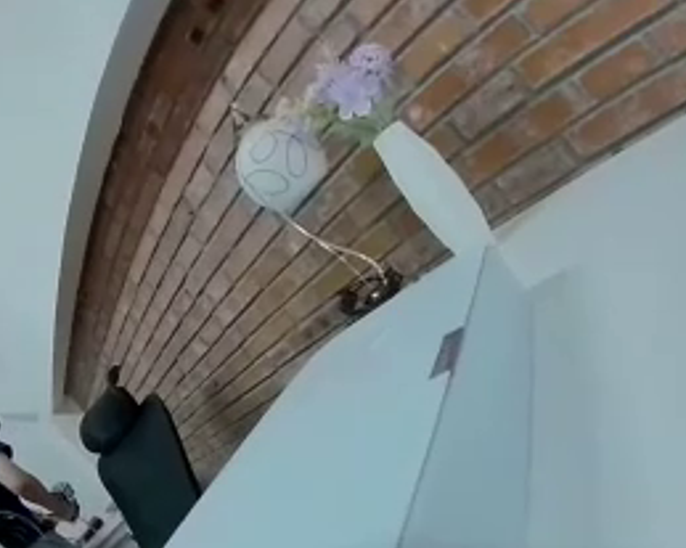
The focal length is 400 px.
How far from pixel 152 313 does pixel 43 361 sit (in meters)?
0.89

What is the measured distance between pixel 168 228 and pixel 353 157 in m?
0.56

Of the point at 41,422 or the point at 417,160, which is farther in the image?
the point at 41,422

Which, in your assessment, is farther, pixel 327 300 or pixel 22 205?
pixel 22 205

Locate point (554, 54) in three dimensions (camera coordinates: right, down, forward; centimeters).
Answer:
(28.3, -32.0, 51.4)

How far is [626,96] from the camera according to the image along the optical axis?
487 mm

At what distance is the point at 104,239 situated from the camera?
1.18 metres

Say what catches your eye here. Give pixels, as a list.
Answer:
- folder (422,514)

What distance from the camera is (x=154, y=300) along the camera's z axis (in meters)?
1.21

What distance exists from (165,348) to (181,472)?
52.5 cm

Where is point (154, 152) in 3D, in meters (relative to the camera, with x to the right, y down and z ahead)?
(-0.437, -0.302, 0.927)

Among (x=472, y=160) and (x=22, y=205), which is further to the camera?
(x=22, y=205)

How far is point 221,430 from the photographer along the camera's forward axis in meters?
1.42

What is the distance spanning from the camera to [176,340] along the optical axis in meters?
1.25

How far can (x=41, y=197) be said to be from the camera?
38.25 inches

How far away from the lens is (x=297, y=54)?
0.69 metres

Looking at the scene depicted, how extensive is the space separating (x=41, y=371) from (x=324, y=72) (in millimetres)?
2024

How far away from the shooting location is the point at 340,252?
82.3 centimetres
